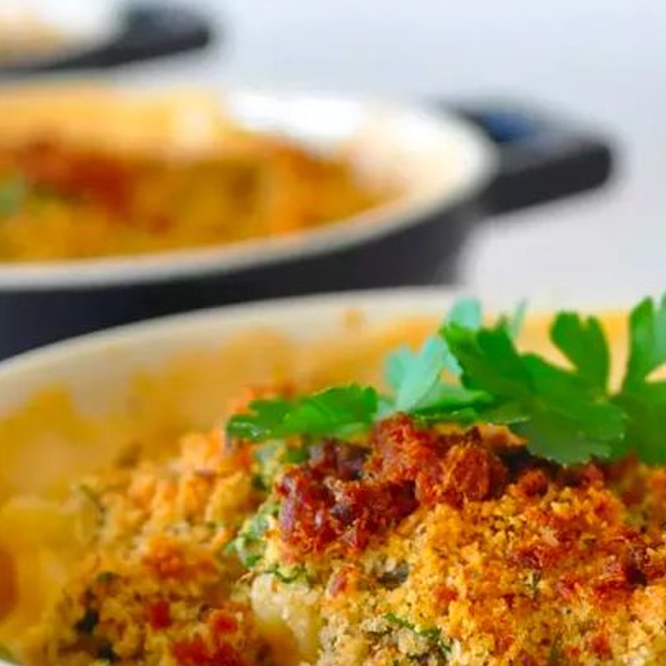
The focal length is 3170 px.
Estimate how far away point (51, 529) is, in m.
0.274
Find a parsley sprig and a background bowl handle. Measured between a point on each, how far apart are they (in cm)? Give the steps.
Parsley sprig: pixel (532, 386), depth ≈ 26.9 cm
Background bowl handle: pixel (537, 155), depth ≈ 37.4 cm
Difference in the image plane ≈ 3.2 cm
Depth difference = 37.4 - 26.9 = 10.5 cm
Straight-line distance = √(difference in the image plane² + depth difference²) = √(3.2² + 10.5²) = 11.0 cm
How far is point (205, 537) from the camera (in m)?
0.269
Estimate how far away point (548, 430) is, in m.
0.265
